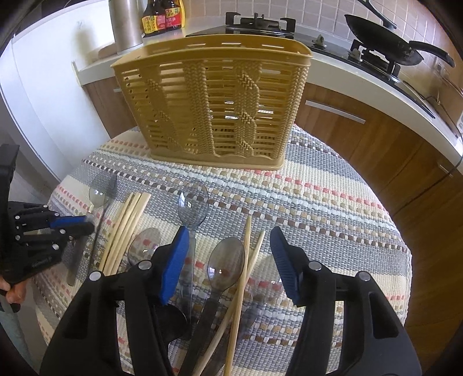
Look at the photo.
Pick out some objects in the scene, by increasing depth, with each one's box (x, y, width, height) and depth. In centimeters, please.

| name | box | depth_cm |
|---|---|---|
| yellow plastic basket | [112, 34, 200, 135] | 14.0 |
| wooden chopstick | [103, 193, 38, 83] | 15.4 |
| metal spoon | [178, 237, 67, 139] | 15.9 |
| wooden chopstick | [98, 193, 36, 79] | 16.5 |
| metal spoon | [127, 227, 34, 42] | 16.8 |
| wooden chopstick | [109, 193, 42, 82] | 17.5 |
| metal spoon | [178, 180, 31, 149] | 19.4 |
| metal spoon | [67, 171, 50, 115] | 20.8 |

